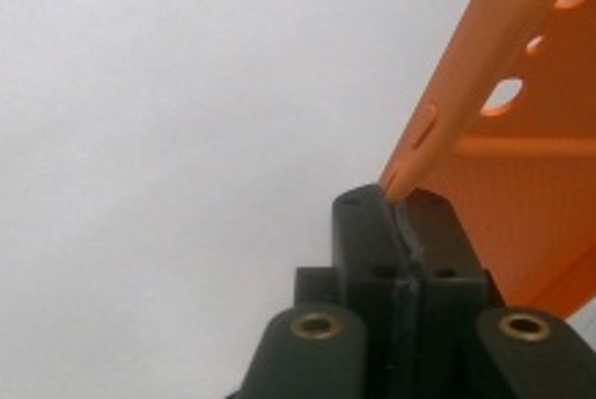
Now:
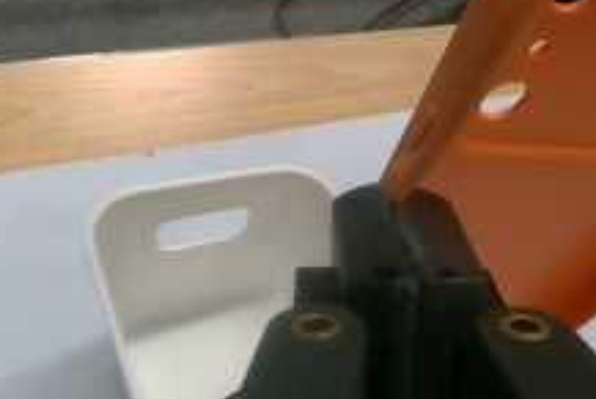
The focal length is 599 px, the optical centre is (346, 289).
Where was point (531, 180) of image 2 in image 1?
moved
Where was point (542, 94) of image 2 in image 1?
moved
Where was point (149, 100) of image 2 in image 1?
out of view
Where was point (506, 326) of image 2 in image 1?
on the gripper
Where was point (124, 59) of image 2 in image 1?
out of view
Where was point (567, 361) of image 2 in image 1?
on the gripper
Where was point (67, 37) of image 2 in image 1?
out of view
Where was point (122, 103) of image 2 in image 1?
out of view
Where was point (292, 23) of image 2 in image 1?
out of view
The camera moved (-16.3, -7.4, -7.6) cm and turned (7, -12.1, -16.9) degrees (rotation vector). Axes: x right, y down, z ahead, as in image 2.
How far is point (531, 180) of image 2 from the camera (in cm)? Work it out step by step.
Match in image 1: it moved, so can't triangulate
Depth by eye ≈ 13.6 cm
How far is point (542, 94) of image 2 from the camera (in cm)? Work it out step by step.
Match in image 1: it moved, so can't triangulate
Depth by eye ≈ 11.2 cm
